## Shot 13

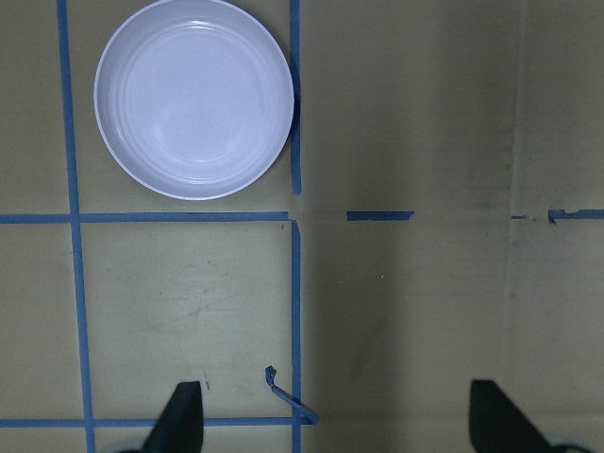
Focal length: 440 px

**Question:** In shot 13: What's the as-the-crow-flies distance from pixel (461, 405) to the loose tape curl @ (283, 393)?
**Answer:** 0.208 m

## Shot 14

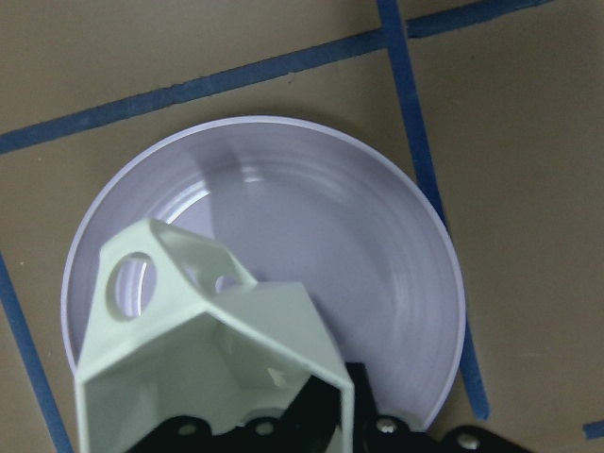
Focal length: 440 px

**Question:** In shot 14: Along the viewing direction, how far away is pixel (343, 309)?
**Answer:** 0.236 m

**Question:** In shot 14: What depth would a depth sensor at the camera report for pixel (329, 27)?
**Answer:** 0.218 m

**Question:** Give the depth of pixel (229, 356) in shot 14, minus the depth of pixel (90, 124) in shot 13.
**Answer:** -0.253 m

